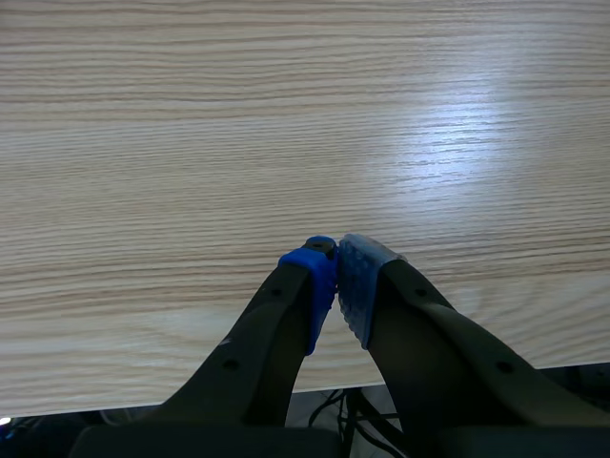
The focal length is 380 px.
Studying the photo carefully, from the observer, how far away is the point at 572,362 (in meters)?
0.149

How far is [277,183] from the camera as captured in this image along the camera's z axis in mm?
166

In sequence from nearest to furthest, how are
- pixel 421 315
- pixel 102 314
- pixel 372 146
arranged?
pixel 421 315
pixel 102 314
pixel 372 146

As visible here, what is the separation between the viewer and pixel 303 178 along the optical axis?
166 millimetres

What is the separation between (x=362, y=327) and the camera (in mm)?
113

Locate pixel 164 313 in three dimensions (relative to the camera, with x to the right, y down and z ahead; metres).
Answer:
(-0.058, 0.031, 0.150)

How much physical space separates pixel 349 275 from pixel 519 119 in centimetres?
12.5

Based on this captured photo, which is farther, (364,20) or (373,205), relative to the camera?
(364,20)

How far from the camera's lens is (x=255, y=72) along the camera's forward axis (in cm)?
18.0

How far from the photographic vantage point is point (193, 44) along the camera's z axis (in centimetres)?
18.3

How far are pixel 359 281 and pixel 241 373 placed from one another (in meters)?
0.055

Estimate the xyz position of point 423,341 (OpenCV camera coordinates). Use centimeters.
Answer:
(2.5, 2.3, 8.1)

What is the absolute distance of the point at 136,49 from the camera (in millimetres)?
182

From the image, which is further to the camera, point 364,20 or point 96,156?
point 364,20

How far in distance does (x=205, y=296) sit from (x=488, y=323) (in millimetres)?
116

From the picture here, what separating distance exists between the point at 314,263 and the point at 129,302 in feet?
0.294

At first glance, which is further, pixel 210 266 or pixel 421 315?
pixel 210 266

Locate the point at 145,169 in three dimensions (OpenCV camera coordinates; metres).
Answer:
(-0.072, -0.030, 0.166)

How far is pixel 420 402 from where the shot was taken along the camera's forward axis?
0.278 ft

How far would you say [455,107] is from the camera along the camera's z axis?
0.582 feet

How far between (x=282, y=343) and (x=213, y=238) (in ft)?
0.293

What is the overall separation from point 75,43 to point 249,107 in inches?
3.67

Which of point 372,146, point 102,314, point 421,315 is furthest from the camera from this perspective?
point 372,146
